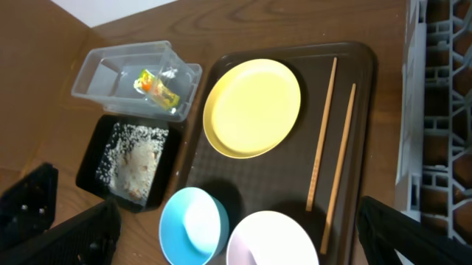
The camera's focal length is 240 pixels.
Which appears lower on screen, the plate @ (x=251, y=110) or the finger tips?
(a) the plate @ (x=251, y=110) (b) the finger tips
b

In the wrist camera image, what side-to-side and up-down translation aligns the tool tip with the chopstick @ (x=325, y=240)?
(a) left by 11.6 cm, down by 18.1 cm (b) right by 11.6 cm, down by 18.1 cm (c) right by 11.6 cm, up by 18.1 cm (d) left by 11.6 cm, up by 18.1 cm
b

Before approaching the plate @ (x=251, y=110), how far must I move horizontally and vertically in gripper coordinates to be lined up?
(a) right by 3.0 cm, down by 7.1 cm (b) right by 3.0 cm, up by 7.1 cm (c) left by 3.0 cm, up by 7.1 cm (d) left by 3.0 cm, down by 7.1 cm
a

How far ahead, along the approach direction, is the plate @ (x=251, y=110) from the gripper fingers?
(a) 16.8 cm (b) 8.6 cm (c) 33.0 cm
c

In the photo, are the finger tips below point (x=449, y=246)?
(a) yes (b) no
b

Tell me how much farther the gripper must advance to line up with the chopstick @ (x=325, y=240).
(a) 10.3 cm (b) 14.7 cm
b

